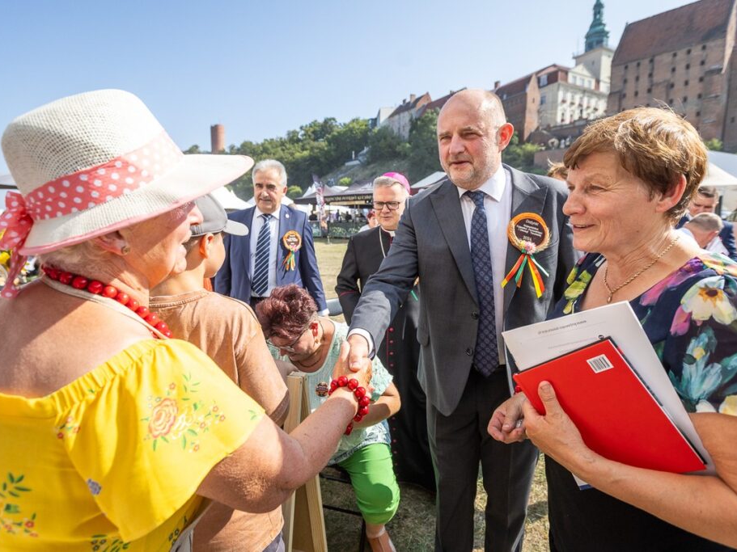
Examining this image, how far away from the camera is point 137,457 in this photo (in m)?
0.91

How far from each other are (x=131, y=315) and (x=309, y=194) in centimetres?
2955

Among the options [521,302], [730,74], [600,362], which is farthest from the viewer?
[730,74]

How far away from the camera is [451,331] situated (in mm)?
2324

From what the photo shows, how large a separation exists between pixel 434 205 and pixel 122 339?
1787 mm

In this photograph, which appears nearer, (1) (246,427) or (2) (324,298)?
(1) (246,427)

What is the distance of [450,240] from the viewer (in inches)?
91.3

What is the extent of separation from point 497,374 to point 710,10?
249 feet

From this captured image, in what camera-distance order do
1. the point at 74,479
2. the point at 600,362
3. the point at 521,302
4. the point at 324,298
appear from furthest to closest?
1. the point at 324,298
2. the point at 521,302
3. the point at 600,362
4. the point at 74,479

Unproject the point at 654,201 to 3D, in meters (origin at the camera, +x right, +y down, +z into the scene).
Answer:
(0.89, -0.23, 1.38)

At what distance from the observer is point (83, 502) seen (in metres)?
0.99

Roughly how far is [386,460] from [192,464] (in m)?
2.09

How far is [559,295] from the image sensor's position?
246 centimetres

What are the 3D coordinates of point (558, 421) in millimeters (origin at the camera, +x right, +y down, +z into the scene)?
(569, 434, 1335)

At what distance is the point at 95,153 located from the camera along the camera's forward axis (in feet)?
3.30

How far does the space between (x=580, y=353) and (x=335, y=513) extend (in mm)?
2890

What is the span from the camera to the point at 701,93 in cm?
5448

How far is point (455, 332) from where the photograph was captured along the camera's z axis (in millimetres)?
2314

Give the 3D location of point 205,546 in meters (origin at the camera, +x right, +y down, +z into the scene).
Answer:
(-0.60, 1.00, 1.67)

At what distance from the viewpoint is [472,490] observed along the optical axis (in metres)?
2.52

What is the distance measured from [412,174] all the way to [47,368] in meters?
70.6

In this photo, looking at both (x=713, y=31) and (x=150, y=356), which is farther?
(x=713, y=31)

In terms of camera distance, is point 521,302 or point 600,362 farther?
point 521,302
